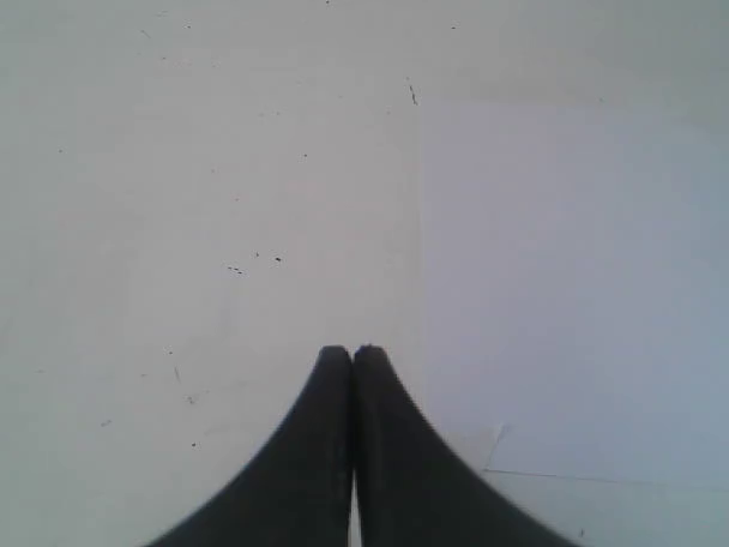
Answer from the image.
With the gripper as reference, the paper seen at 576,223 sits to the right.
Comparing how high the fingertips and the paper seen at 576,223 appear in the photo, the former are lower.
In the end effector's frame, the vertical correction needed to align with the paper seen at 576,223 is 1.8in down.
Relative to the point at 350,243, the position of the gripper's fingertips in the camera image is lower.
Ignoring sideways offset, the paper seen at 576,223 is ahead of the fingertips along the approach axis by 9.0in.
